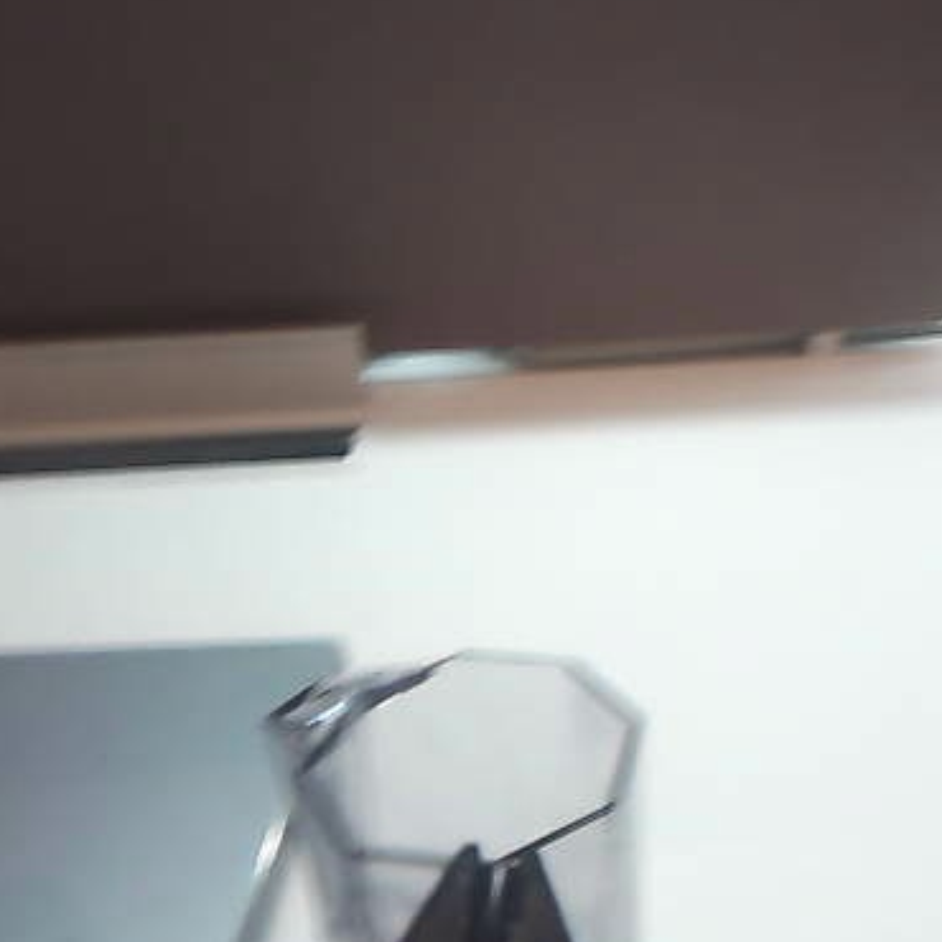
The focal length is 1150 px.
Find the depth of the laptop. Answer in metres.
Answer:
Roughly 0.372 m.
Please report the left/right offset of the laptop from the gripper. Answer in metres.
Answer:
Left by 0.179 m.
